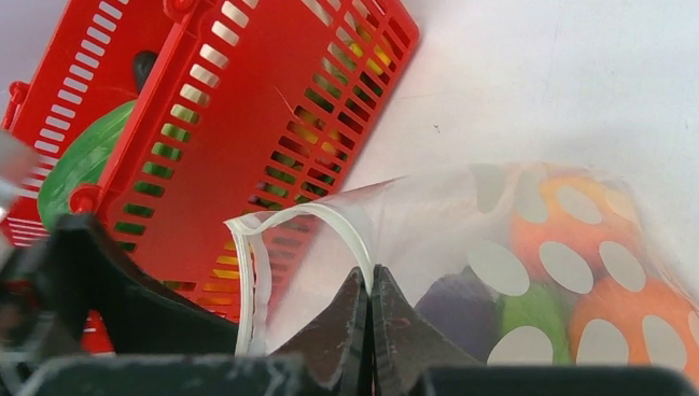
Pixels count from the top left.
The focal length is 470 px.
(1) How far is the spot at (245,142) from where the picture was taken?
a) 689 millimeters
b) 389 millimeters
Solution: b
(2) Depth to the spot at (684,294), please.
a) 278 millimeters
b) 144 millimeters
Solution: a
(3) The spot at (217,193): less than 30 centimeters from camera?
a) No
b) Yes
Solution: a
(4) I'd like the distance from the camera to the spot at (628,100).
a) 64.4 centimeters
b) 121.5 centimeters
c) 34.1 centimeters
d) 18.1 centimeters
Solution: c
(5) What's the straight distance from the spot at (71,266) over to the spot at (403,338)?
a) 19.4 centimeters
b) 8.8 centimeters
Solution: a
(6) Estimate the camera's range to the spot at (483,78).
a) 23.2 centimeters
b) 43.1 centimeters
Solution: b
